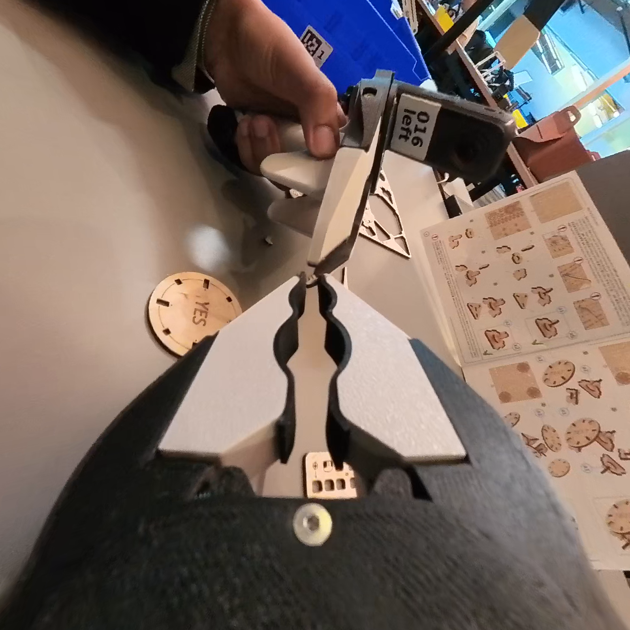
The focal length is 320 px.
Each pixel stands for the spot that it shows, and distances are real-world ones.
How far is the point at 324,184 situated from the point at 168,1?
0.516 ft

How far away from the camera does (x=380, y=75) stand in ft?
0.601

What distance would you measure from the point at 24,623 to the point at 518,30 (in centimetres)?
318.4

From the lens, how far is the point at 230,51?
0.198 m

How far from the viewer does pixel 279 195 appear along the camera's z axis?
0.271m

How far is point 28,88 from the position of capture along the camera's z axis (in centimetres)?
16.5

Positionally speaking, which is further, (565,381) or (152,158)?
(565,381)

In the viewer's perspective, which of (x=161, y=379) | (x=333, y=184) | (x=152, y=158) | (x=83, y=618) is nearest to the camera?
(x=83, y=618)

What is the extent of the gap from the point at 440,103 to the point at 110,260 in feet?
0.748

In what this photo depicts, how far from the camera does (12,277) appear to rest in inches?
5.13

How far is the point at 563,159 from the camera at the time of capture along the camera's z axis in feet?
6.158

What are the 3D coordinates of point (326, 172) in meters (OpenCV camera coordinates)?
(0.006, -0.077, 0.169)

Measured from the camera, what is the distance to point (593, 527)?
10.83 inches

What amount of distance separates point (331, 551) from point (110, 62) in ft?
0.964

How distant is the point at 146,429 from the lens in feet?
0.226

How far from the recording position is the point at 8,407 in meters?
0.116

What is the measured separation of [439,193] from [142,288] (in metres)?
0.588

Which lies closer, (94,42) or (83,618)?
(83,618)

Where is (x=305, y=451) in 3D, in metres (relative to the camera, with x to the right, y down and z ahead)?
(-0.006, 0.080, 0.190)

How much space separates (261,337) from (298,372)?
0.118m

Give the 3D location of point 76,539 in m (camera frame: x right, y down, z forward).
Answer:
(-0.038, 0.036, 0.052)

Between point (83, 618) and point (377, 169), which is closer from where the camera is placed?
point (83, 618)

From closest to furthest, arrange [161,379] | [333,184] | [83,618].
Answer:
[83,618], [161,379], [333,184]
